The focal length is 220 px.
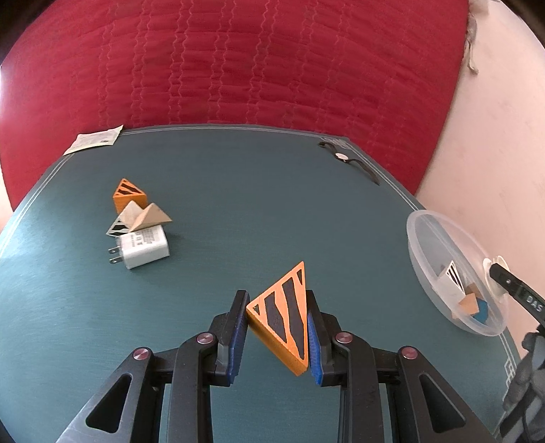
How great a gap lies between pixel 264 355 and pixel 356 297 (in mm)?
104

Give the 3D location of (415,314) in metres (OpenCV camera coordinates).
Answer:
(0.152, 0.095, 0.181)

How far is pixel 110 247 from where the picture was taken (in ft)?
0.591

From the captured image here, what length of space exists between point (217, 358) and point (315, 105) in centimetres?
62.5

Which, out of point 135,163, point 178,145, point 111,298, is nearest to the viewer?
point 111,298

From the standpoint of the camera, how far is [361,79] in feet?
1.677

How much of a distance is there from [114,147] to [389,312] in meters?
0.544

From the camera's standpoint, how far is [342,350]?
0.220 ft

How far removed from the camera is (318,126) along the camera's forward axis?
58.6cm

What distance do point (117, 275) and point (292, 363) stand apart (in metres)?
0.169

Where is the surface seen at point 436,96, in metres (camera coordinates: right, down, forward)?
(0.618, -0.501, 0.564)

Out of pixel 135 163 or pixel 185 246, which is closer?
pixel 185 246

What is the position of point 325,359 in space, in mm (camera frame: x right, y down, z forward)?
(19, 48, 65)

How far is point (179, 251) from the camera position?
19.7 centimetres

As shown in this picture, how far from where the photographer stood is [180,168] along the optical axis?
0.318 metres

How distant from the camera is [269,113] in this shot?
0.535 m

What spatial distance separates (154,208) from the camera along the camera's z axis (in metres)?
0.183

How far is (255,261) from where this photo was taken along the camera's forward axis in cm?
20.5

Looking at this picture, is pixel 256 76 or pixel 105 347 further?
pixel 256 76

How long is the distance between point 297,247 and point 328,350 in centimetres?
16.4

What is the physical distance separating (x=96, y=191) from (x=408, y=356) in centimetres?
37.1

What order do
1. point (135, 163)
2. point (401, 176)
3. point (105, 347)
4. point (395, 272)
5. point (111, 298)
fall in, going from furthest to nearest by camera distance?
point (401, 176) → point (135, 163) → point (395, 272) → point (111, 298) → point (105, 347)

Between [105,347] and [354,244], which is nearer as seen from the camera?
[105,347]
